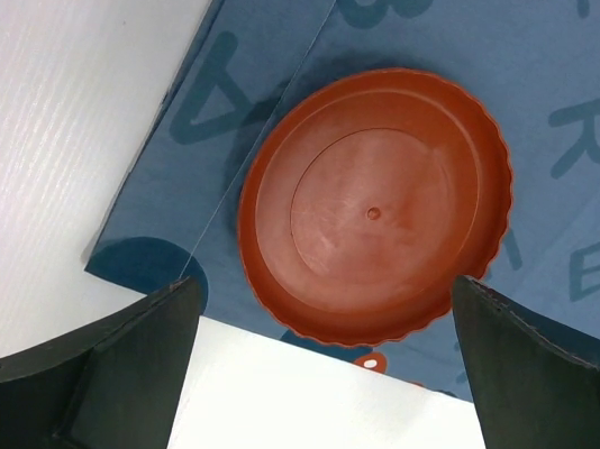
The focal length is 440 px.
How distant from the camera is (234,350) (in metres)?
0.291

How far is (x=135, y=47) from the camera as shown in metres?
0.214

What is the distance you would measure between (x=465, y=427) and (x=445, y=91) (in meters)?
0.290

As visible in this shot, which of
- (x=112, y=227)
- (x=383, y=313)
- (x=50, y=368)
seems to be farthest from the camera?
(x=383, y=313)

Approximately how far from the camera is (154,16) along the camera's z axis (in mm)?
211

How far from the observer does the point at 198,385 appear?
0.968 ft

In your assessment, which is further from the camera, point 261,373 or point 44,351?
point 261,373

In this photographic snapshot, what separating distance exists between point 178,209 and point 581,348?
0.208 meters

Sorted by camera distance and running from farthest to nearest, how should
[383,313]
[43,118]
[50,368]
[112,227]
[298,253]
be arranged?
1. [383,313]
2. [298,253]
3. [112,227]
4. [43,118]
5. [50,368]

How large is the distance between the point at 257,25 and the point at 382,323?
0.655ft

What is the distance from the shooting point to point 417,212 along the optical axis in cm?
28.0

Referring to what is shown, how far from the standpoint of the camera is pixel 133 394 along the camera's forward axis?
101mm

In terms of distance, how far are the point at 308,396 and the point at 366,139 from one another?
0.190 metres

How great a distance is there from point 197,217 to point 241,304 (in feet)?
0.211

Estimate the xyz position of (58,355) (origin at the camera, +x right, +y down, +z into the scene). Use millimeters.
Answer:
(-45, 25, 84)

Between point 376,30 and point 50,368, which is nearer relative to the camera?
point 50,368

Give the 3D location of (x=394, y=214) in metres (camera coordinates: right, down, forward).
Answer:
(0.060, -0.006, 0.277)

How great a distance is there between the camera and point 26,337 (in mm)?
257

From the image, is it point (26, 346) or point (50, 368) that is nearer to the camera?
point (50, 368)

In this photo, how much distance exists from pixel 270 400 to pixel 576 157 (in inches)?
10.70

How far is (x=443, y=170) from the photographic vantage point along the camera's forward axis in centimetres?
27.2

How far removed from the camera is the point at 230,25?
0.217 metres

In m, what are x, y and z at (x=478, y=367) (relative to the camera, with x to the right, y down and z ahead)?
(0.050, 0.041, 0.121)
